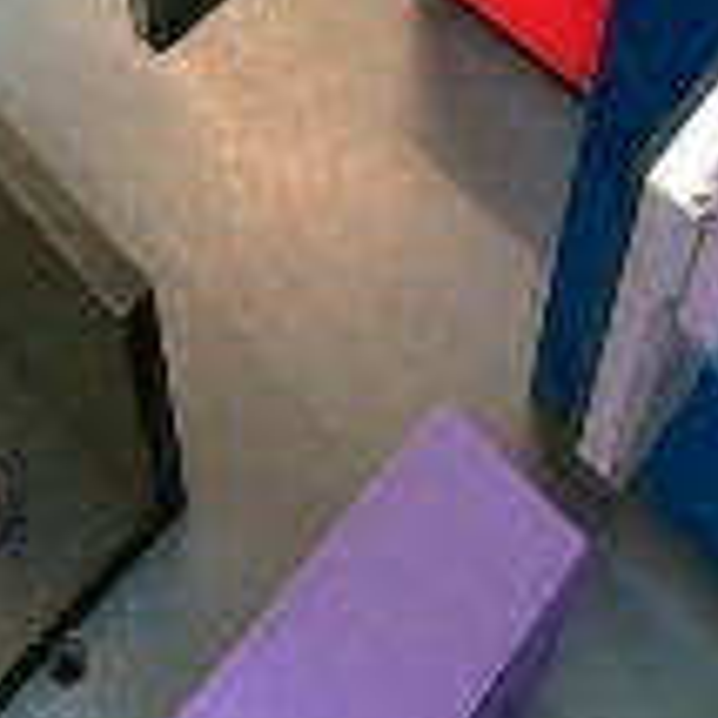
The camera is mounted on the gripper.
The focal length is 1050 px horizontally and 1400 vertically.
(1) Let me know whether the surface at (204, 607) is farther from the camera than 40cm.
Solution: No.
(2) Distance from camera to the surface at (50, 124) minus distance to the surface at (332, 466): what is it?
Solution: 4.1cm.
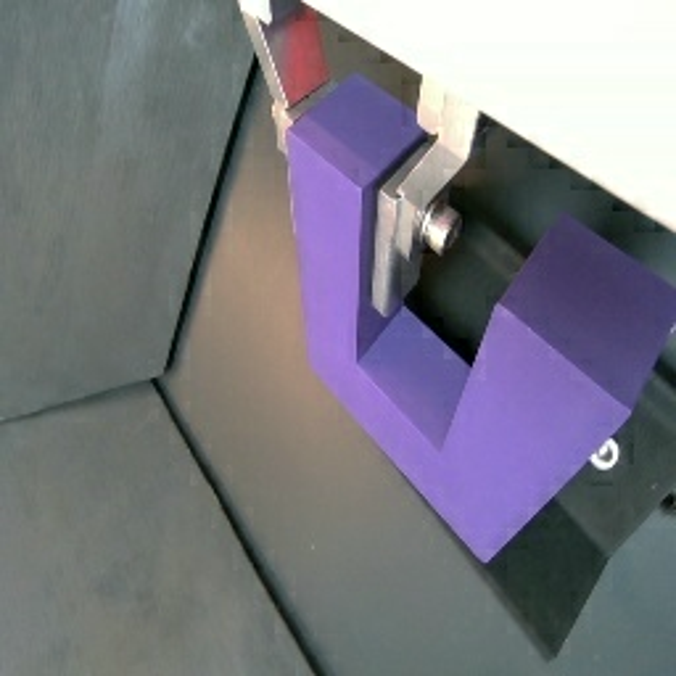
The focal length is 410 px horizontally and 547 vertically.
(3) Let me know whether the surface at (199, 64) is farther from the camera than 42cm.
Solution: No.
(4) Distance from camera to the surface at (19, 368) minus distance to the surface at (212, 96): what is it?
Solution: 7.1cm.
